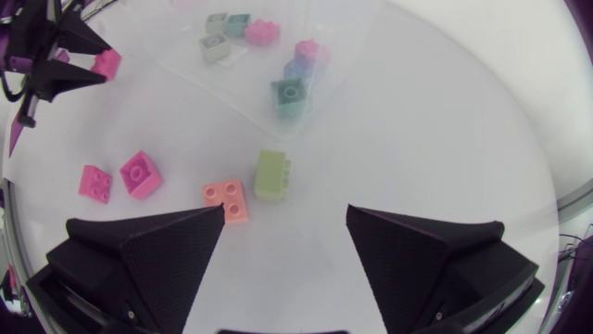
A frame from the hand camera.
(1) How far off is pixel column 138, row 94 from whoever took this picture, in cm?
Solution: approx. 21.4cm
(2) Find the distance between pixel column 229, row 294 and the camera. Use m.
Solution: approx. 0.134m
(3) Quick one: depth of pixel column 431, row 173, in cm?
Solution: approx. 18.5cm
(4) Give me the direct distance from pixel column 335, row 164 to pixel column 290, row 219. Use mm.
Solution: approx. 63mm
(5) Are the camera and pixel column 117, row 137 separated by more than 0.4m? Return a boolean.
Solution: false
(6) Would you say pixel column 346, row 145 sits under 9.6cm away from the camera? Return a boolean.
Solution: false
